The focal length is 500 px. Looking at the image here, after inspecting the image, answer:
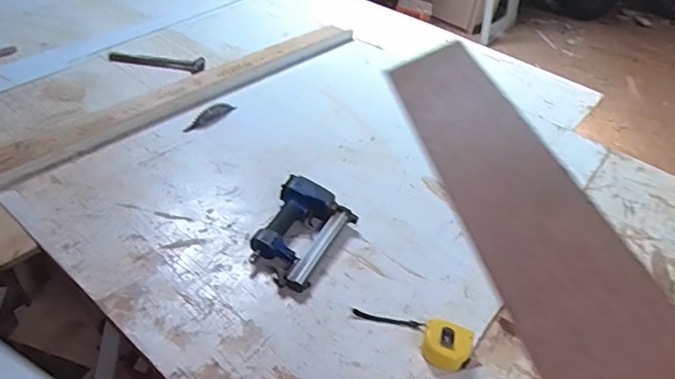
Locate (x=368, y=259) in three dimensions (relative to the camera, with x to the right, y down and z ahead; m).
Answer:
(0.060, 0.135, 0.970)

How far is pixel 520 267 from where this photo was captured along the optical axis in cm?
38.8

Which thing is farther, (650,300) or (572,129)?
(572,129)

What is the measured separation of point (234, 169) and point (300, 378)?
0.529m

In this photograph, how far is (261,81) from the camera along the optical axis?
56.78 inches

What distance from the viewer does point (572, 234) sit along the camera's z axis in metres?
0.383

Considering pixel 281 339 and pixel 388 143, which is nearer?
pixel 281 339

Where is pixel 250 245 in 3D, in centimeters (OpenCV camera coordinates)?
(-16.3, 10.5, 93.1)

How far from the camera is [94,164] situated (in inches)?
44.45

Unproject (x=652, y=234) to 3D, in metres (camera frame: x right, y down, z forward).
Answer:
(0.710, 0.101, 1.170)

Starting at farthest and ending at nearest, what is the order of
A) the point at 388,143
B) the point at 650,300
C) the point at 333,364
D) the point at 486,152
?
the point at 388,143
the point at 333,364
the point at 486,152
the point at 650,300

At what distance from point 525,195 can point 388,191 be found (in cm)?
71.4

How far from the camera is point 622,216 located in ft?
3.937

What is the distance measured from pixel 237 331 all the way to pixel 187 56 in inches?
46.32

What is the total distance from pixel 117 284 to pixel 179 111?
57.4cm

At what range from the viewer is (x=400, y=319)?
880 mm

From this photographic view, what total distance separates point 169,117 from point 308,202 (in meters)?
0.509

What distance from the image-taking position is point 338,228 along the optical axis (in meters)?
1.000

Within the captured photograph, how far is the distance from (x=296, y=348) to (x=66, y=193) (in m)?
0.630

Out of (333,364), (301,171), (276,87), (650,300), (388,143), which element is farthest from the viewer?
(276,87)

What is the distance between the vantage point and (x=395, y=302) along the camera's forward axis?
0.907 meters

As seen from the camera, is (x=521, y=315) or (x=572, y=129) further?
(x=572, y=129)

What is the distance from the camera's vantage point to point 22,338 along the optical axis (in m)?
1.628
